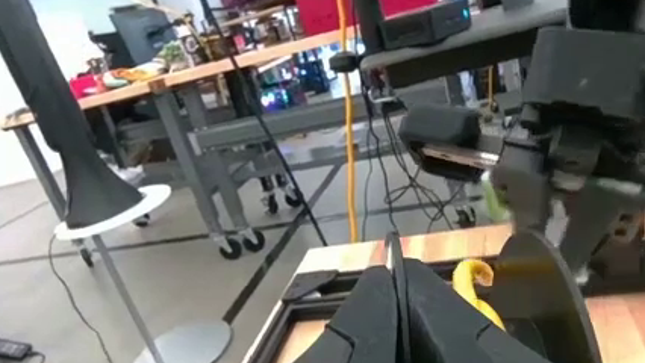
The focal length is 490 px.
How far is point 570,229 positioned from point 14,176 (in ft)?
19.857

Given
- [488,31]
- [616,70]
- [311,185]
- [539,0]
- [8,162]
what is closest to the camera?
[616,70]

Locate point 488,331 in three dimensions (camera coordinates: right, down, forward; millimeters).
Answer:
(24, 22, 69)

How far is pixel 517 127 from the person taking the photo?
257mm

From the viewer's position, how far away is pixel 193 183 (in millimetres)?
2522

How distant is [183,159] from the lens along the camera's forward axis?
2473 mm

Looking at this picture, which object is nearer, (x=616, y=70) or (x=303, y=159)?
(x=616, y=70)

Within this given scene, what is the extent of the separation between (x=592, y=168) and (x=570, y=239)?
3.6 centimetres

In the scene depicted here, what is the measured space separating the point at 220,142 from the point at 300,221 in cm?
69.2

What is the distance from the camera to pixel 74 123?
160.6 cm

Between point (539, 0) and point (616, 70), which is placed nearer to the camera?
point (616, 70)

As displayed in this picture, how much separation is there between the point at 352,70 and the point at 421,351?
86.0 cm

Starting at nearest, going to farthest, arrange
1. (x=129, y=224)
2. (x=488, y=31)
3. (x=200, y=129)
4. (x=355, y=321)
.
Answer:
(x=355, y=321), (x=488, y=31), (x=200, y=129), (x=129, y=224)

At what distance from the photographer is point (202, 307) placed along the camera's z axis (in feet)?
7.244

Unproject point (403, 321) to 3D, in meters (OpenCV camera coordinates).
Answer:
(0.014, 0.024, 0.082)

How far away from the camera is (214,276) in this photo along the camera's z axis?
2.475 meters

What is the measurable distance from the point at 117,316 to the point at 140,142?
1364 mm

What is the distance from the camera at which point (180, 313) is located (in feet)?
7.279

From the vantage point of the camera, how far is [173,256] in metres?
2.866

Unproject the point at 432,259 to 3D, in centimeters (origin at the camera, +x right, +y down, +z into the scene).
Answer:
(14.0, 10.0, 61.5)

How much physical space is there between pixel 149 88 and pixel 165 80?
9.9cm

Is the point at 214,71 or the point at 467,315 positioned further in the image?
the point at 214,71

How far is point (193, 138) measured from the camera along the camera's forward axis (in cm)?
246.6
